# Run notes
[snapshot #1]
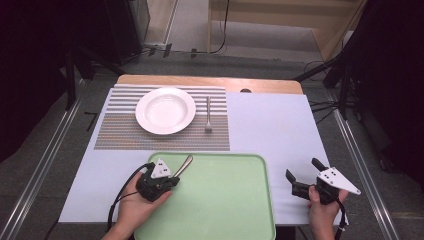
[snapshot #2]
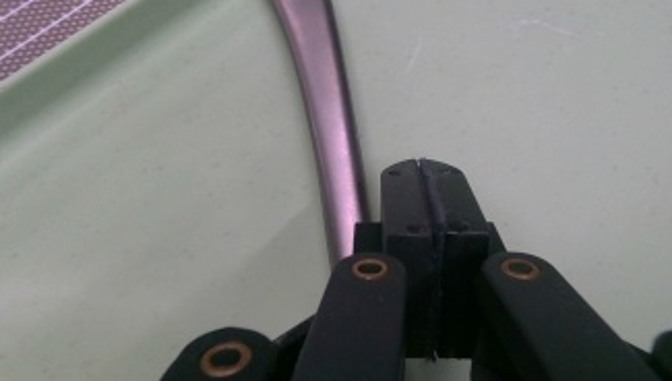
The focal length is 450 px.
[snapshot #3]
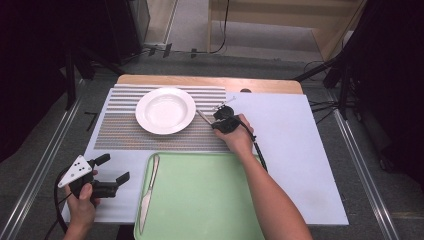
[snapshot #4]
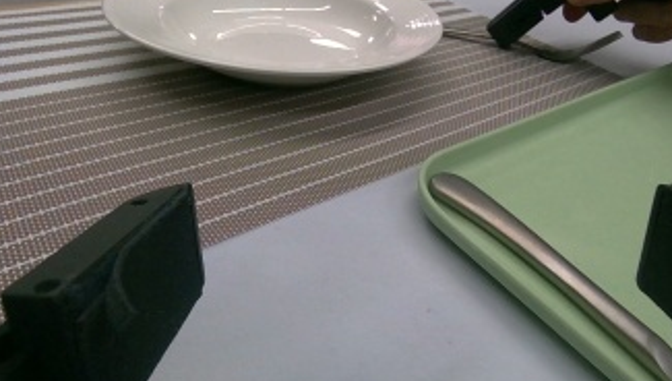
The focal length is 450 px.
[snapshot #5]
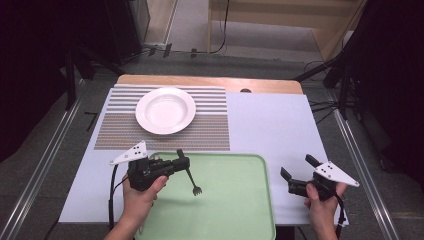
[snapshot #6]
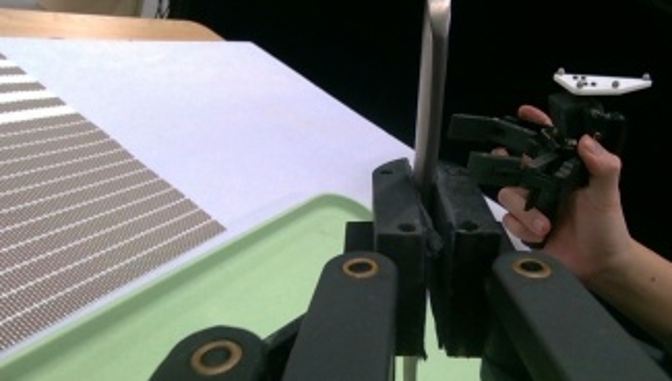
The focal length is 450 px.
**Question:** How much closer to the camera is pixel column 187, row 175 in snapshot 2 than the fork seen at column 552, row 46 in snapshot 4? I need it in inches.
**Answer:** 10.4 inches

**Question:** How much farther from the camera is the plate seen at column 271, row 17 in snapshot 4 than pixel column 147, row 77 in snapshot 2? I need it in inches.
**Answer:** 8.6 inches

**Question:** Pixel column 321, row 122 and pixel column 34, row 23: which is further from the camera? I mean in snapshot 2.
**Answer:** Pixel column 34, row 23

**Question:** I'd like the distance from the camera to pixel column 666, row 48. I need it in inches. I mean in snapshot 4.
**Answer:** ~16.1 inches

